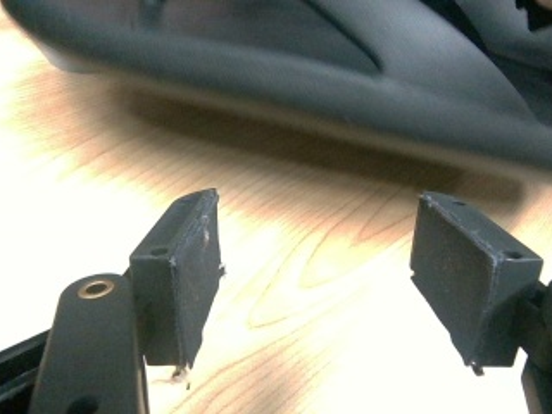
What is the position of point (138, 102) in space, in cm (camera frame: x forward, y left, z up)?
(22.3, 8.1, 6.2)

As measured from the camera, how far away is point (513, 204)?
20.8cm

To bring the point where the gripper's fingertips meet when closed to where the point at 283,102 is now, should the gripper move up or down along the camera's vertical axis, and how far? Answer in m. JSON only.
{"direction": "up", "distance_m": 0.048}

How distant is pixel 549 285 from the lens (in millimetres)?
67

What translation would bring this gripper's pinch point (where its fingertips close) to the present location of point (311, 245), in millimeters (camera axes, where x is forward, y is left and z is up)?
(60, -5, -10)

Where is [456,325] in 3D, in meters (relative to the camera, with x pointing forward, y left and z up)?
(0.082, -0.040, -0.026)

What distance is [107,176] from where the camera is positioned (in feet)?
0.607

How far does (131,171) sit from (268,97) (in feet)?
0.282

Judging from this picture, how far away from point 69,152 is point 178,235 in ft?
0.478

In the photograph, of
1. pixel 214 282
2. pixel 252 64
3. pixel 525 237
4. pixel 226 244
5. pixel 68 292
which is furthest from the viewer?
pixel 525 237

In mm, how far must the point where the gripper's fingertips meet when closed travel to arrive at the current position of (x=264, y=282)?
55

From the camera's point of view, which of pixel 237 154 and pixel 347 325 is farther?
pixel 237 154

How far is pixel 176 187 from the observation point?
186mm

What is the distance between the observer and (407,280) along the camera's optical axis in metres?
0.168

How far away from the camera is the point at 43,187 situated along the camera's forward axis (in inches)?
6.94

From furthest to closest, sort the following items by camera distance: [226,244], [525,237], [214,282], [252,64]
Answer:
[525,237] > [226,244] > [252,64] > [214,282]

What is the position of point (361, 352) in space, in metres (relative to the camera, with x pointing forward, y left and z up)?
(0.145, -0.033, -0.057)

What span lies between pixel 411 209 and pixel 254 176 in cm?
8.4

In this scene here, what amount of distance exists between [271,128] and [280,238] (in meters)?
0.079

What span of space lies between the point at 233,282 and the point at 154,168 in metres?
0.076

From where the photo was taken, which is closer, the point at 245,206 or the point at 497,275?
the point at 497,275

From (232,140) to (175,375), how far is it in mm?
127

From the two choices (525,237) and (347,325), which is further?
(525,237)

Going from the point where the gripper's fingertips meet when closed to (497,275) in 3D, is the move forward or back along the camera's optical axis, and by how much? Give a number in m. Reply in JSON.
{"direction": "back", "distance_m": 0.044}

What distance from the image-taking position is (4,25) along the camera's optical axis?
256 mm

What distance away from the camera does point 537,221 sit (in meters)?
0.202

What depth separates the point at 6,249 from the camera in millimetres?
155
